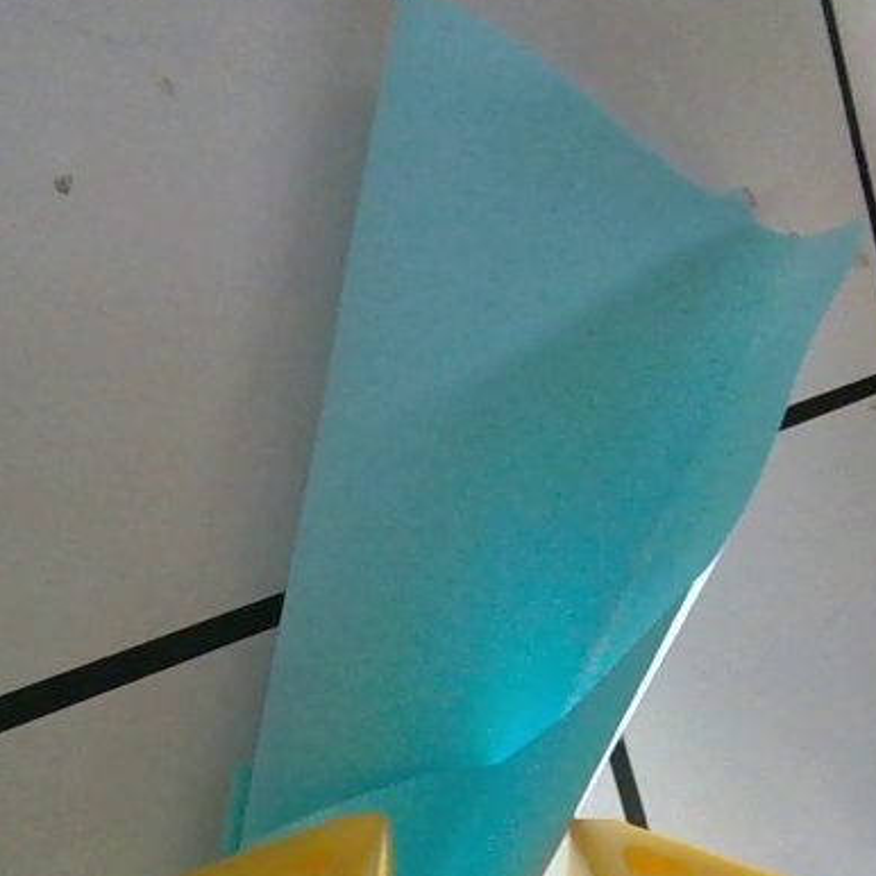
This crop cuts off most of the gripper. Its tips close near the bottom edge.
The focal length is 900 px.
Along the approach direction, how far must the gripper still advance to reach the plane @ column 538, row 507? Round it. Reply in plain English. Projected onto the approach axis, the distance from the fingertips to the plane @ column 538, row 507 comes to 6 centimetres.
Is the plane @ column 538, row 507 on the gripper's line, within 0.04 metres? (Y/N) Y
